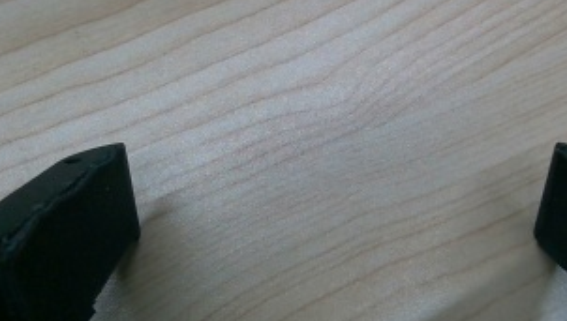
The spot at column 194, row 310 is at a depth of 9.4 cm.
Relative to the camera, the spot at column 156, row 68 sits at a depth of 11.8 cm.
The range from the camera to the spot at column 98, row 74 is 11.8 cm.
